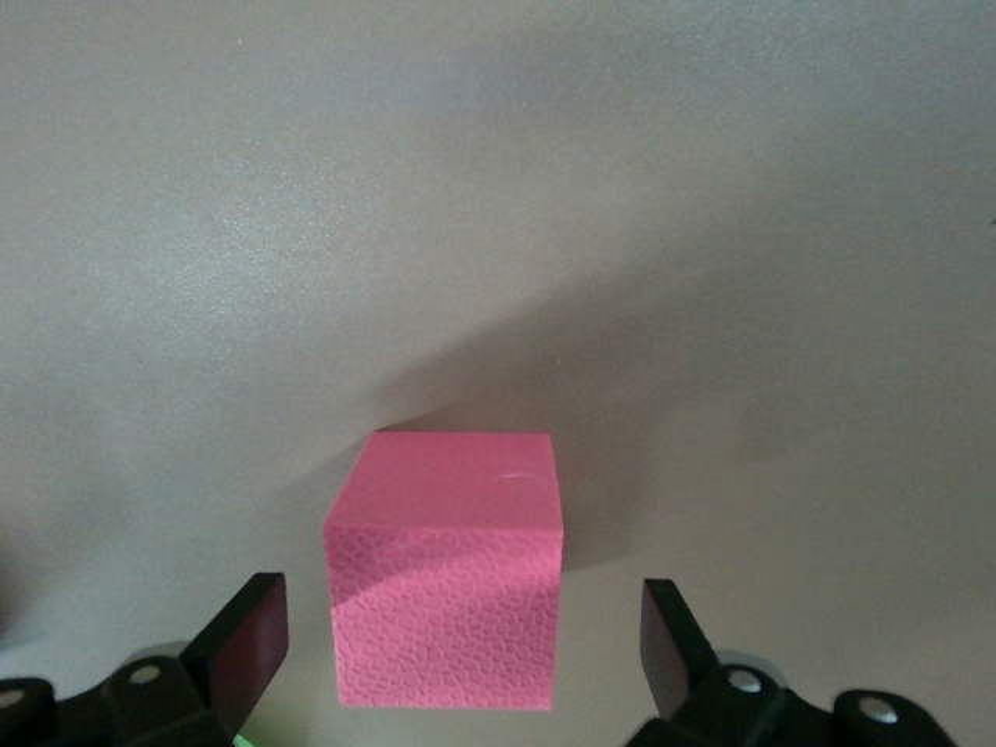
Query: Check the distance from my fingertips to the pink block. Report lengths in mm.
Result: 30 mm.
